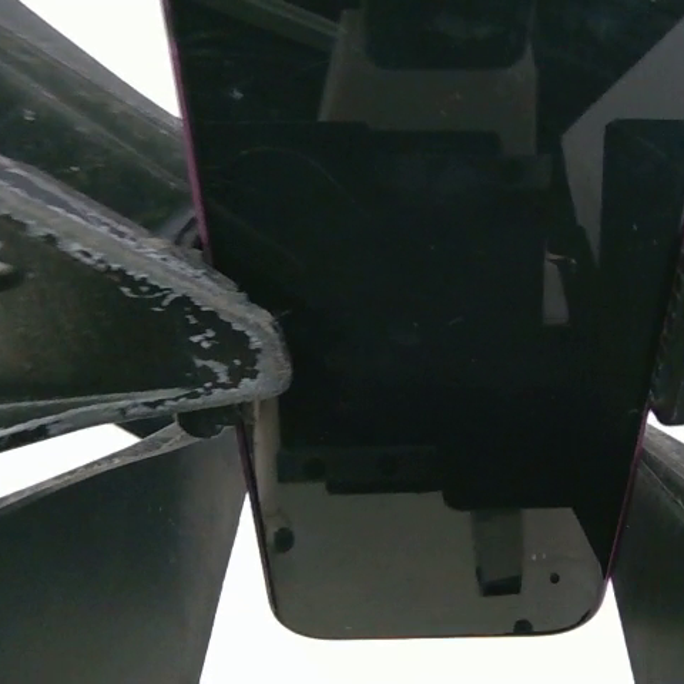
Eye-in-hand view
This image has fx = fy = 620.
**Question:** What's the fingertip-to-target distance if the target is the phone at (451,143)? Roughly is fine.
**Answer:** around 8 centimetres

